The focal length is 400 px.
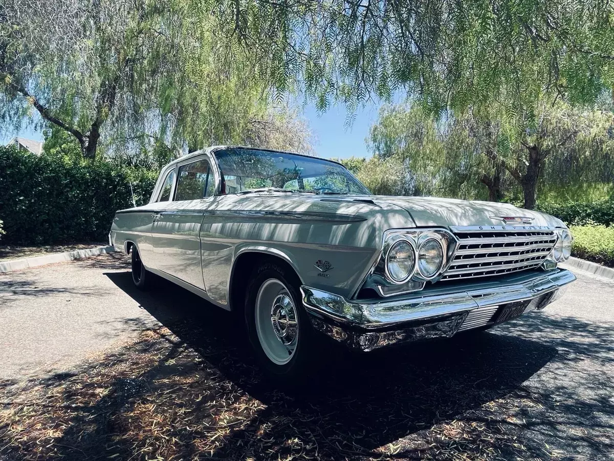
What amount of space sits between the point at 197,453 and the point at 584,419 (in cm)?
221

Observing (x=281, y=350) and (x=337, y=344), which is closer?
(x=337, y=344)

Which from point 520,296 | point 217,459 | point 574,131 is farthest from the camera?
point 574,131

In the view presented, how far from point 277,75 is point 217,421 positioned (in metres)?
3.27

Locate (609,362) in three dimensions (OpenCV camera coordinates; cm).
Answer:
(250, 109, 329)

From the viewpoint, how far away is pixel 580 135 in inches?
603

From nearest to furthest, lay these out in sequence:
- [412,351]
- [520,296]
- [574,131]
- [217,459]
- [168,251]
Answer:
1. [217,459]
2. [520,296]
3. [412,351]
4. [168,251]
5. [574,131]

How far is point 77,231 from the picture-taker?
10.0 metres

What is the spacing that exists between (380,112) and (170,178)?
1745 centimetres

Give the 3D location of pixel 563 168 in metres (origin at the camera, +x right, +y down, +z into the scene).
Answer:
(10.60, -2.57, 16.47)

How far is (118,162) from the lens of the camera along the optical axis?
13.3 m

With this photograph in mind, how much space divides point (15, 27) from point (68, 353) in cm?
786

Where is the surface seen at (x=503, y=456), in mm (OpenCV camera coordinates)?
(972, 1114, 1966)

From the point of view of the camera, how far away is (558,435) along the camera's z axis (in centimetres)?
216

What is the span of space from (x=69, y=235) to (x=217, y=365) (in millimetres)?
8766

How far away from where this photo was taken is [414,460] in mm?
1929

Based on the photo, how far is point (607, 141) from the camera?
50.4ft

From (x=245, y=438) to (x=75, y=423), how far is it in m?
0.98

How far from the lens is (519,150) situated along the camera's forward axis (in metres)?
14.5

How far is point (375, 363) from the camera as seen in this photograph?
3.06 meters

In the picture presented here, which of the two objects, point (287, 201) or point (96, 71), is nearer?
point (287, 201)

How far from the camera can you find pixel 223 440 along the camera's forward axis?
2.08 meters

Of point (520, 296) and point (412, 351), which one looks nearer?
point (520, 296)
